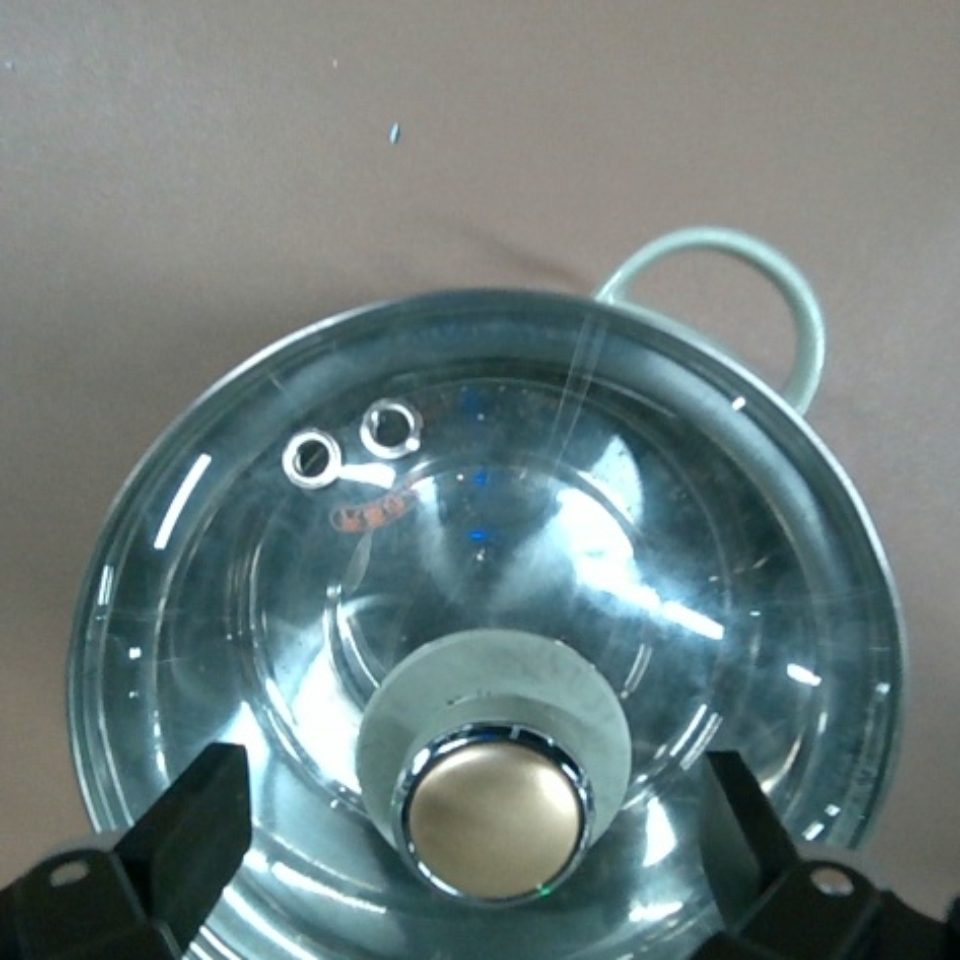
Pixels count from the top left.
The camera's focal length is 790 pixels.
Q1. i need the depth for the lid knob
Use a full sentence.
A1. In camera coordinates, the lid knob has a depth of 16.5 cm.

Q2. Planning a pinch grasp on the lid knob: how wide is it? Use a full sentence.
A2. The span of the lid knob from edge to edge is 3.8 cm.

